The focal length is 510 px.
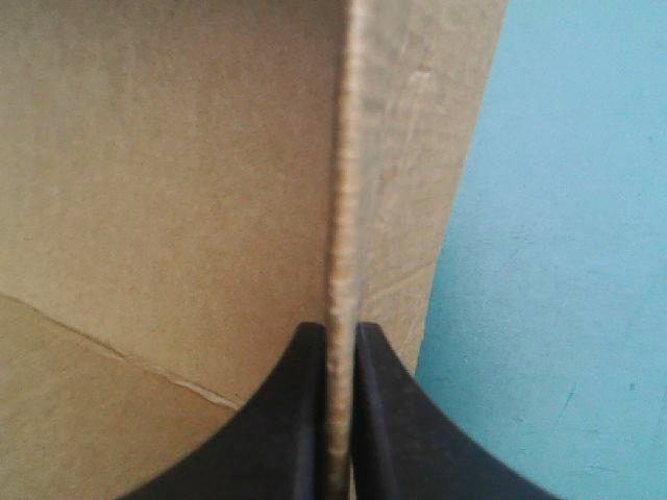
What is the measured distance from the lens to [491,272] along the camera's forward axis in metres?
0.37

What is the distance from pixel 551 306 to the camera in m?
0.35

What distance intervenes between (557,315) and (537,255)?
0.04 m

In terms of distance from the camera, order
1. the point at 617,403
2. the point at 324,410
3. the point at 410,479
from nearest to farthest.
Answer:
the point at 410,479 < the point at 324,410 < the point at 617,403

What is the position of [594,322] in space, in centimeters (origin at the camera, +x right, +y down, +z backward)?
(17.5, 6.5, -34.7)

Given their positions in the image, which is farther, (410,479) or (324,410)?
(324,410)

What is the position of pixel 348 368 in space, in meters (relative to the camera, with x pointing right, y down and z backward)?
(0.003, 0.028, -0.102)

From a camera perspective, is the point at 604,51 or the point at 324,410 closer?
the point at 324,410

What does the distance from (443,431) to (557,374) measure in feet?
1.00

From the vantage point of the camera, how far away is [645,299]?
0.34 metres

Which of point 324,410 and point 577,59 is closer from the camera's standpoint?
point 324,410

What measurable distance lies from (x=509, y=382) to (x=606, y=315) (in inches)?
3.10

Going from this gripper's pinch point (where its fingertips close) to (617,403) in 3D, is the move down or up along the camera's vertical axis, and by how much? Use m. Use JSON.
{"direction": "down", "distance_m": 0.082}

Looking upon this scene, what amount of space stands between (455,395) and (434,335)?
0.135 feet

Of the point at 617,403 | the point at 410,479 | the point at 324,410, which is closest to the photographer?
the point at 410,479

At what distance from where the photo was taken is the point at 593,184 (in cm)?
36.9

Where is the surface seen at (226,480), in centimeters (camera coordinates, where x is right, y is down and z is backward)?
(-1.3, 3.0, -6.2)

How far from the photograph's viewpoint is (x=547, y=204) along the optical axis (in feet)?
1.22

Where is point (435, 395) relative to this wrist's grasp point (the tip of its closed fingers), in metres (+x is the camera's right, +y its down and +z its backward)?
(0.069, 0.084, -0.232)

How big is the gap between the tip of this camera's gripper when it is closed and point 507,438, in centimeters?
26.7

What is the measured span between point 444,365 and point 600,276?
0.400 ft

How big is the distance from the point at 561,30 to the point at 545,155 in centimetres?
10.5

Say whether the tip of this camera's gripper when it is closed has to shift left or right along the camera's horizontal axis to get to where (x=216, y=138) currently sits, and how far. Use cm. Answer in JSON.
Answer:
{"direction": "left", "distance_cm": 4.5}

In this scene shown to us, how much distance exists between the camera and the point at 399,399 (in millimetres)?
86

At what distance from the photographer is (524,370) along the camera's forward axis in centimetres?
34.8

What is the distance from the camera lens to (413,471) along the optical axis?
2.56 inches

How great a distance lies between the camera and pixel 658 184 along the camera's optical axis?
362 millimetres
